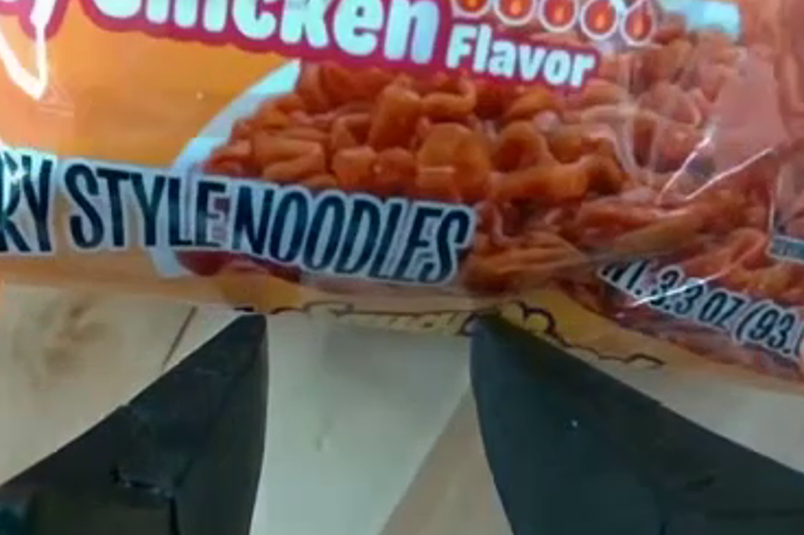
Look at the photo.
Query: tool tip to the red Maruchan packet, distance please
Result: 4.8 cm
